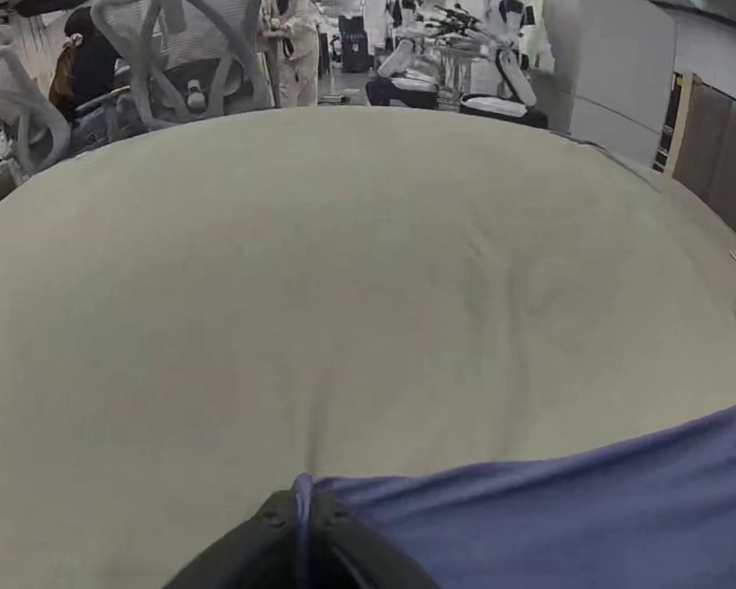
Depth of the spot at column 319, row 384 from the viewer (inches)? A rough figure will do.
5in.
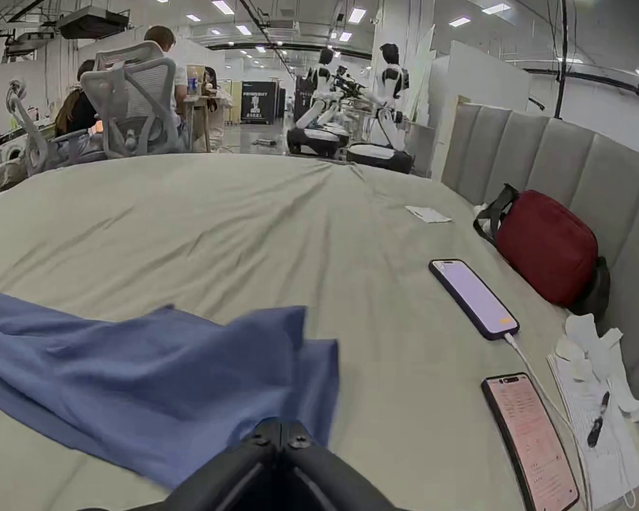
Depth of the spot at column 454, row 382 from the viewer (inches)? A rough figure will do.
9in.
